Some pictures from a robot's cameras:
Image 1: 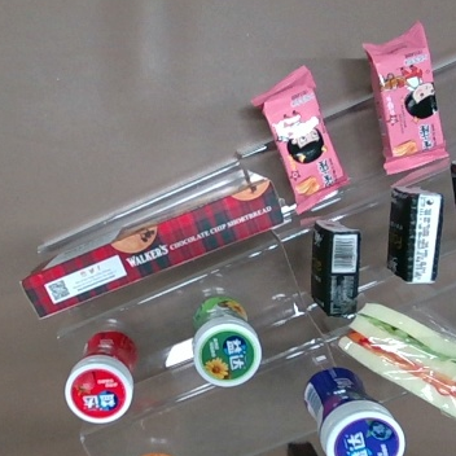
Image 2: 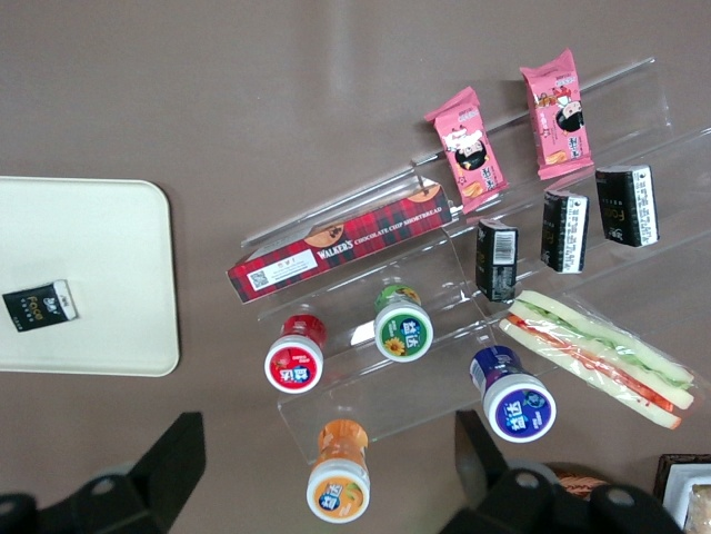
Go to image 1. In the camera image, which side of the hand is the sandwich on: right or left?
right
